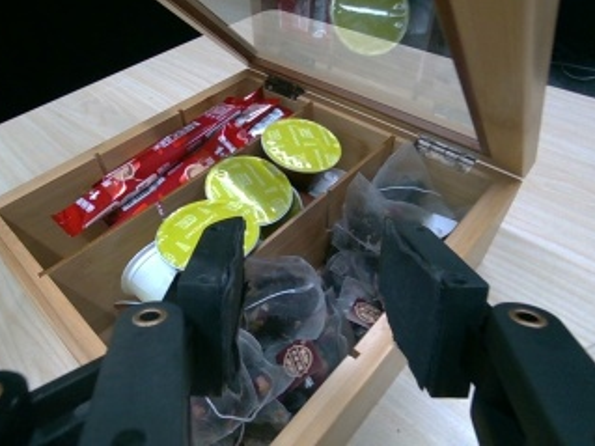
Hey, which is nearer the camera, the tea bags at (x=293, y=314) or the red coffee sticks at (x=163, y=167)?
tea bags
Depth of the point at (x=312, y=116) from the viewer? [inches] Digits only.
12.0
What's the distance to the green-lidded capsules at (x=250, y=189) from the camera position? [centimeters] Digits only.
24.2
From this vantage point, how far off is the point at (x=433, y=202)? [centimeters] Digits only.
24.7
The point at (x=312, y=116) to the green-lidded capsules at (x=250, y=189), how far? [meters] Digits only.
0.094
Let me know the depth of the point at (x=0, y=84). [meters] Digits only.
0.678
